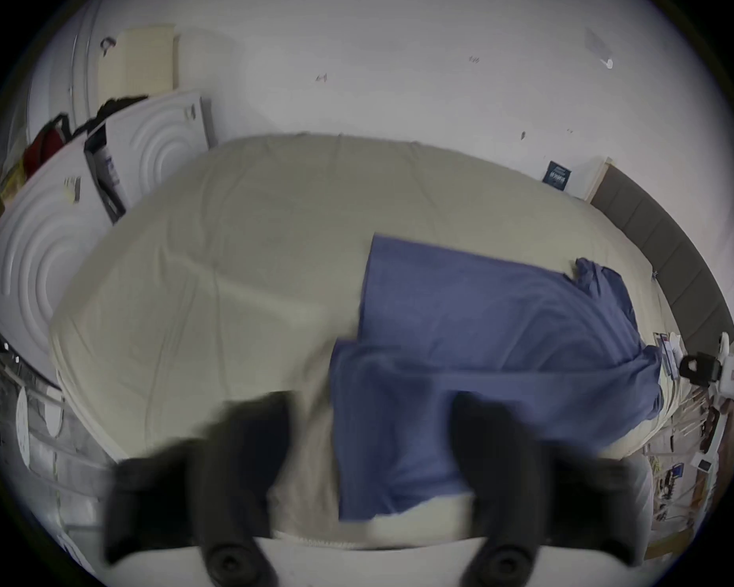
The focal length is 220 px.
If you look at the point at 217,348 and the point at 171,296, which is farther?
the point at 171,296

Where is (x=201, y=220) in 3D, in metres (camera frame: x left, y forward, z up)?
(0.359, 0.385, 0.159)

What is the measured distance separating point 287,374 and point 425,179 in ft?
1.983

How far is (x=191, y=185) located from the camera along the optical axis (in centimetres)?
52.4

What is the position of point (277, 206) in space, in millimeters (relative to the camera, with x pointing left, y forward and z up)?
(186, 420, 181)

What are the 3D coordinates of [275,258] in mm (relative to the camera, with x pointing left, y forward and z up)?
(138, 318, 52)

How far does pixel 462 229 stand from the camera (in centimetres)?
40.6

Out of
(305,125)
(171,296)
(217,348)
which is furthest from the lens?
(305,125)

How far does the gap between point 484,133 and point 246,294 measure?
1145mm

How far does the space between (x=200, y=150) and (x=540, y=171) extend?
1.842 metres

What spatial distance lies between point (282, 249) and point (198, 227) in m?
0.229

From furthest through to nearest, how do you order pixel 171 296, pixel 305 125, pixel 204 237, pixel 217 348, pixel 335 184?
pixel 305 125
pixel 335 184
pixel 204 237
pixel 171 296
pixel 217 348

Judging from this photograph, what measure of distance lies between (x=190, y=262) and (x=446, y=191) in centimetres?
59.6

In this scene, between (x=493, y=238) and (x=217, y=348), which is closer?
(x=217, y=348)

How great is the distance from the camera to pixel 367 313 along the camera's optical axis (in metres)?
0.264

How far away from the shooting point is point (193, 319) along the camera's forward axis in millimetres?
242

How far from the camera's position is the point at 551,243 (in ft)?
1.403

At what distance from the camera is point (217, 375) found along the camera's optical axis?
0.663 feet

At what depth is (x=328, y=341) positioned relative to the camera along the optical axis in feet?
0.787

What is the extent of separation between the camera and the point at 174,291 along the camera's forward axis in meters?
0.266

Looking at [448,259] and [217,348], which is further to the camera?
[448,259]

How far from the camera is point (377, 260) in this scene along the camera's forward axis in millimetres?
324

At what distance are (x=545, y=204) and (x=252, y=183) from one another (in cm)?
97.8
